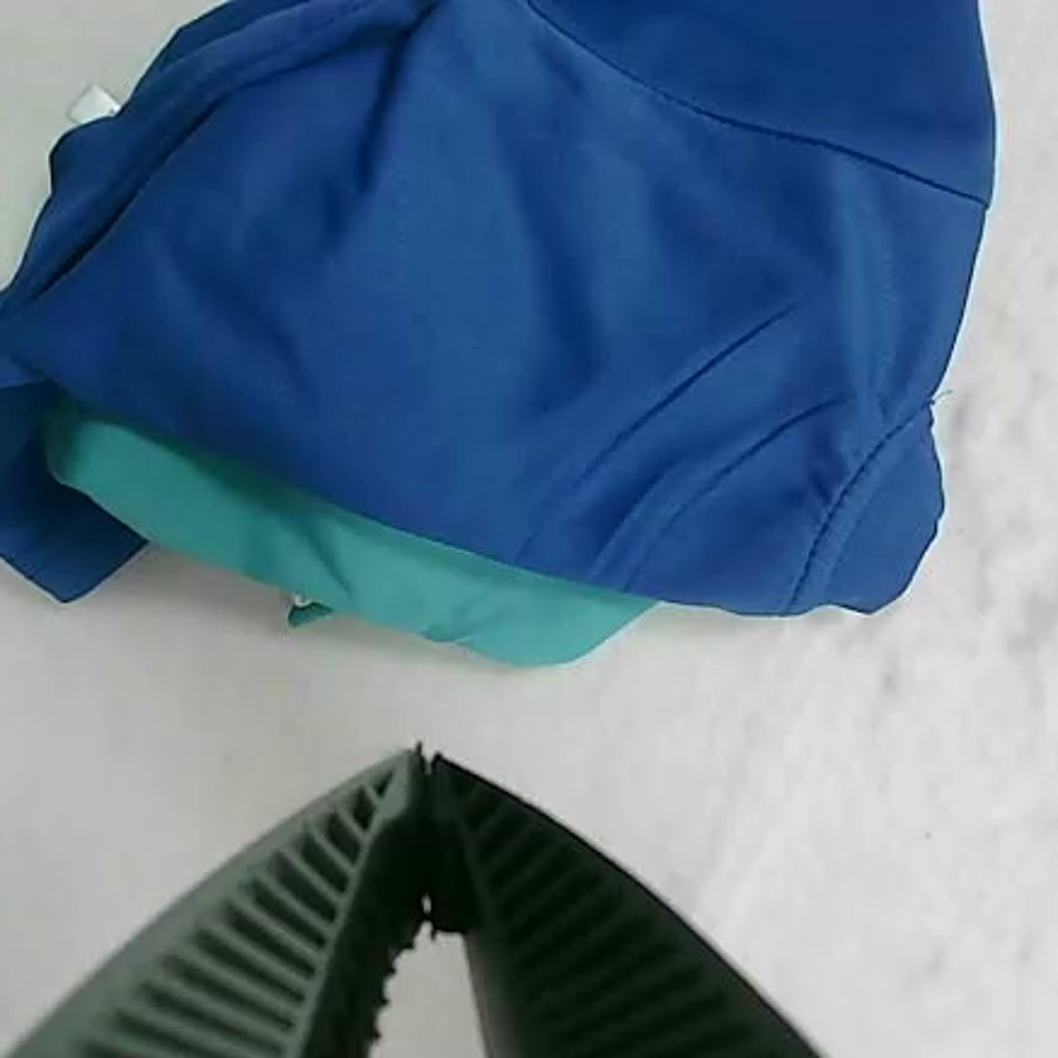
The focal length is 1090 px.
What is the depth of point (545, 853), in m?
0.11
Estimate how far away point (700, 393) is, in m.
0.25
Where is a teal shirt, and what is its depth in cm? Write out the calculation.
Position in the image: (417, 582)
Endpoints: (49, 467), (587, 652)
Apparent size = sqrt((587 - 49)**2 + (652 - 467)**2) = 569 px
True size ~ 13.7 cm
Distance from the camera = focal length * true size / apparent size = 1090 * 13.7 / 569 = 26.2 cm
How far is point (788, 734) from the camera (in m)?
0.27
